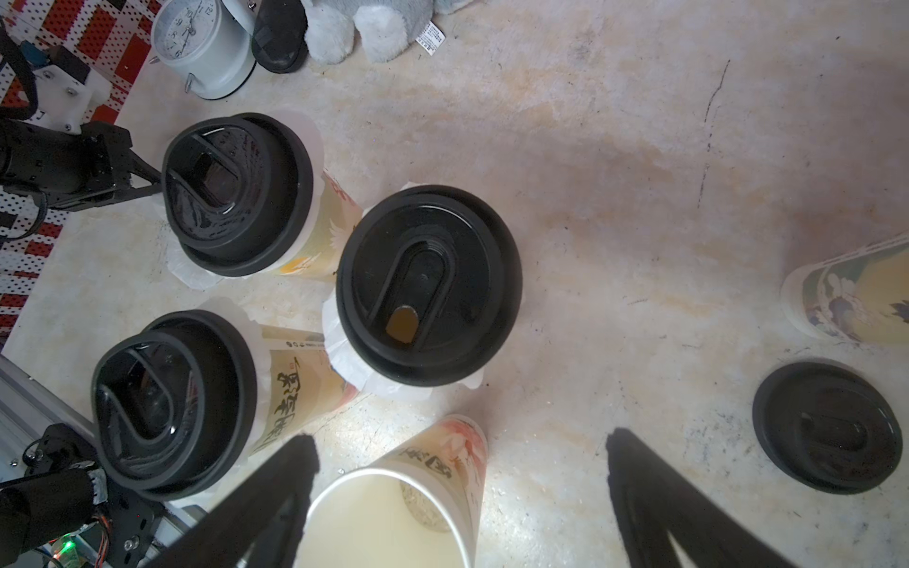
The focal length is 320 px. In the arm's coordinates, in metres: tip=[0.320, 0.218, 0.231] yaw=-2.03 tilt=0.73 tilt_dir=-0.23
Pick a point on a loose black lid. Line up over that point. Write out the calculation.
Loose black lid: pixel (826, 426)
Spot straight below the gripper: (504, 393)
Error right in the image ≈ 0.242 m
Error up in the image ≈ -0.016 m
Image right, in the arm's axes = (cos(yaw), sin(yaw)) = (cos(-2.03), sin(-2.03)) = (-0.443, -0.896)
Image up, in the arm's axes = (-sin(yaw), cos(yaw)) = (0.896, -0.443)
Move = error right * image right + error up * image up = 0.242 * (-0.443, -0.896) + (-0.016) * (0.896, -0.443) = (-0.122, -0.210) m
Goal = tip + move = (0.320, 0.218) + (-0.122, -0.210) = (0.198, 0.008) m
Length of the move = sqrt((-0.122)^2 + (-0.210)^2) = 0.243 m
Lined up already (within 0.02 m)? 0.243 >= 0.02, so no
